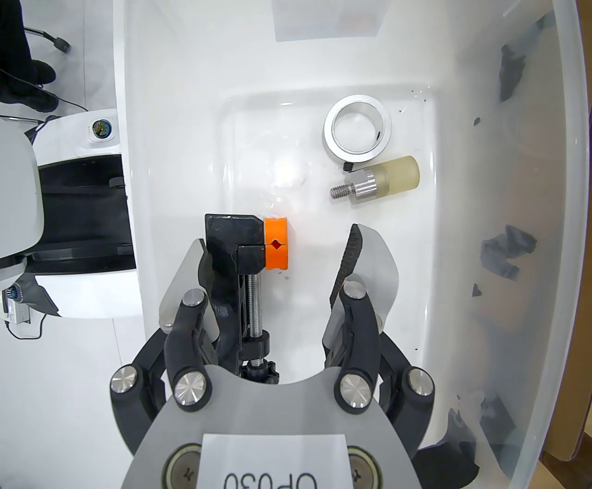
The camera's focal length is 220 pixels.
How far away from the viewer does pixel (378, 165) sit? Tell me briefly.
Pixel (378, 165) sits 156 millimeters from the camera.

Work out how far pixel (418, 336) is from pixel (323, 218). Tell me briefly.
The vector from pixel (418, 336) to pixel (323, 218) has a length of 120 millimeters.

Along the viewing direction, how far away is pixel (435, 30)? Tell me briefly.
In camera coordinates, pixel (435, 30) has a depth of 139 millimeters.

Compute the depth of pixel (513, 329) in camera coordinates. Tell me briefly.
The distance between the lens and pixel (513, 329) is 104 millimeters.

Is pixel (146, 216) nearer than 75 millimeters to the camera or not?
No

